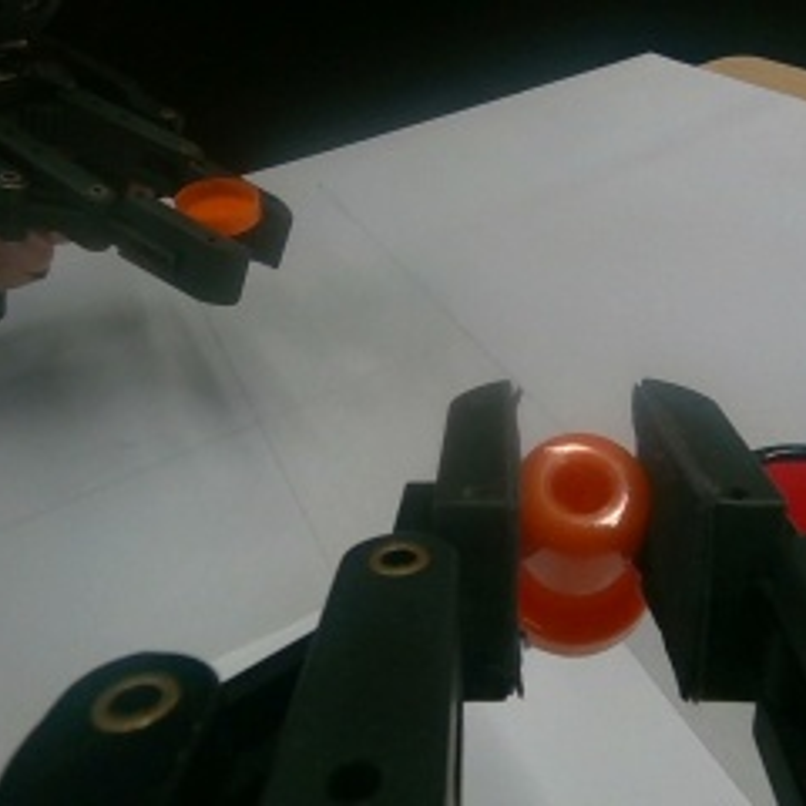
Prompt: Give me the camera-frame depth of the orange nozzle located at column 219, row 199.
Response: About 0.240 meters.

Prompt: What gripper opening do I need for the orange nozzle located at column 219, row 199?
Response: About 0.025 meters across.

